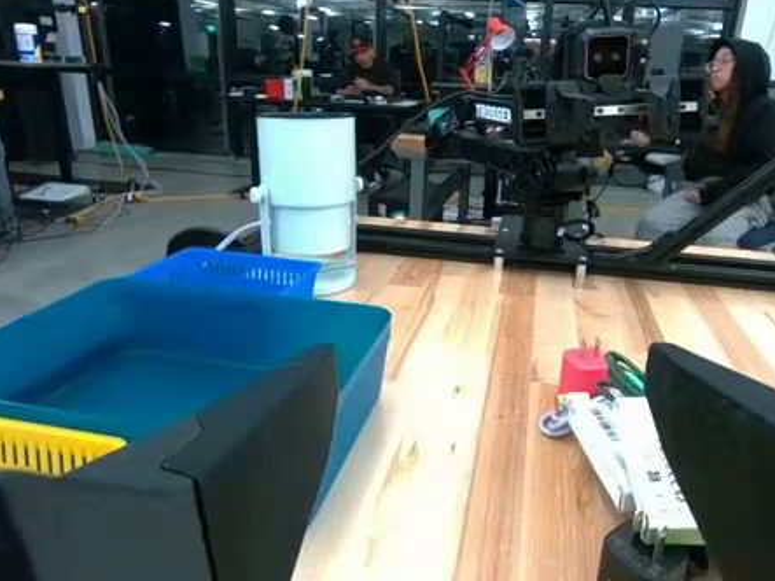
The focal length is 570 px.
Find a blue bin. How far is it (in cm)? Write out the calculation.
Position in the image: (203, 266)
Edges: (158, 262), (316, 279)
Size in the image = √((316 - 158)² + (279 - 262)²) = 159 px
True size ≈ 15.9 cm
Depth = focal length · true size / size in the image = 570 · 15.9 / 159 = 57.0 cm
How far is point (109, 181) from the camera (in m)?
4.51
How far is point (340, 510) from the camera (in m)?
0.33
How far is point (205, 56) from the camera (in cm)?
465.2
